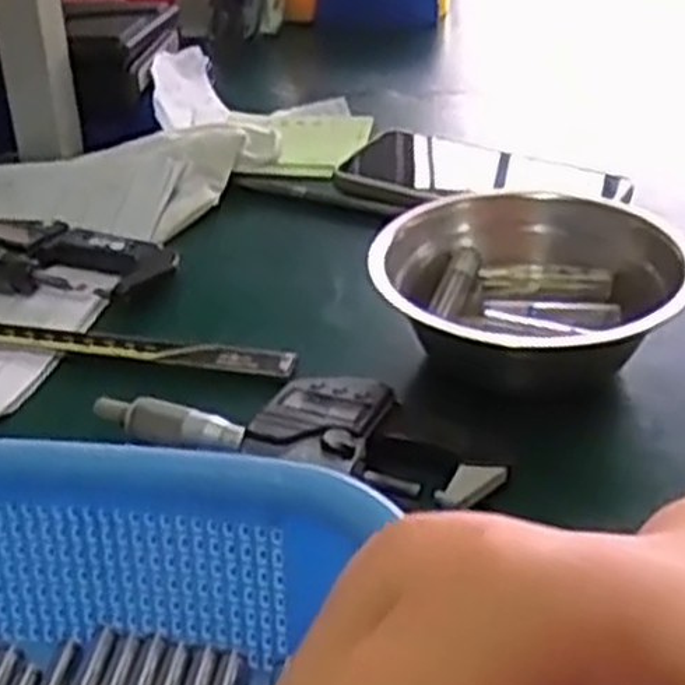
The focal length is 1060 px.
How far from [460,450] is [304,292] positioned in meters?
0.144

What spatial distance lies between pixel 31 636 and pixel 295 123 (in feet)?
1.360

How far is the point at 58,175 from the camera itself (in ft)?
1.919

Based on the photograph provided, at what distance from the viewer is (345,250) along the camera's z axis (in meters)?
0.537

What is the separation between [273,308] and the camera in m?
0.505

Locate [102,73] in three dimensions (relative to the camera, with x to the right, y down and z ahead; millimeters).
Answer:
(-141, -158, 616)

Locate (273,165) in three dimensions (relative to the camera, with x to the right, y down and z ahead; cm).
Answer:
(-4.0, -10.2, 61.2)

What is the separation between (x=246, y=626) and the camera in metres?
0.315

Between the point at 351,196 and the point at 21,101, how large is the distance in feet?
0.653

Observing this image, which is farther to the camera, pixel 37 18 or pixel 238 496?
pixel 37 18

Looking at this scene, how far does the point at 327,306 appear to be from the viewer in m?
0.500

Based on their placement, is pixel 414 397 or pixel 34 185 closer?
pixel 414 397

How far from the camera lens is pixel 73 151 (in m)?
0.624

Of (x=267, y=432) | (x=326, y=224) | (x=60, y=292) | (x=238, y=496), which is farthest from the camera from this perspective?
(x=326, y=224)

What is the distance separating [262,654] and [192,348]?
17.6 cm

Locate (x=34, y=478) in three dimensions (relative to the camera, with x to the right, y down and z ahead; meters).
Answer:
(-0.089, 0.040, 0.303)

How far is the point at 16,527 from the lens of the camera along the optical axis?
312mm

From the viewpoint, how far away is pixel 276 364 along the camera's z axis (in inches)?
17.83

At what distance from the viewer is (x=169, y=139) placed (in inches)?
23.05

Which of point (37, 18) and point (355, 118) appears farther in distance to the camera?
point (355, 118)

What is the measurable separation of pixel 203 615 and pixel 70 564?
0.043 meters

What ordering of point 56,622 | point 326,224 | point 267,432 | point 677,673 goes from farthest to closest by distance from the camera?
point 326,224
point 267,432
point 56,622
point 677,673

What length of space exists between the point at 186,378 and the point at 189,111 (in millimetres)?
257
